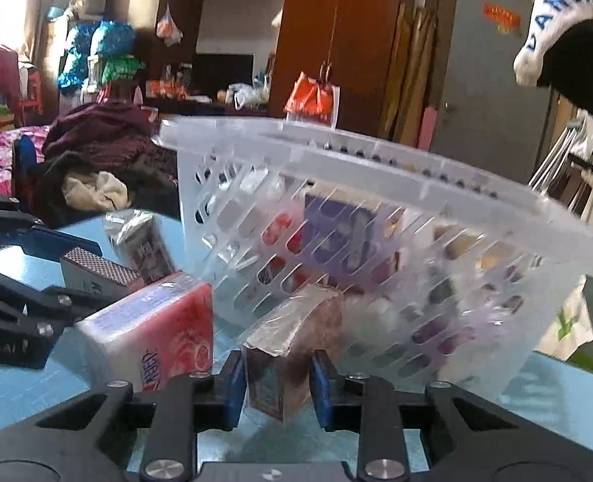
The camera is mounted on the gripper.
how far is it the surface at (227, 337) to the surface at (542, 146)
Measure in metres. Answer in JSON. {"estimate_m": 2.7}
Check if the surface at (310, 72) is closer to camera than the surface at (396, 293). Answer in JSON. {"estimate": false}
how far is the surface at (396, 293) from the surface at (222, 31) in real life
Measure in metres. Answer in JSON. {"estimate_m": 3.4}
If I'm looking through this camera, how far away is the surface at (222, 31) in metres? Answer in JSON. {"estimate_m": 2.9}
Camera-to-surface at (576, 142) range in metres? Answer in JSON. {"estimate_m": 1.1}
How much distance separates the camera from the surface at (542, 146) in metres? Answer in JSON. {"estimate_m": 2.1}
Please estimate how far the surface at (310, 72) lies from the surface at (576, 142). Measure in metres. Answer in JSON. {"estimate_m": 1.7}
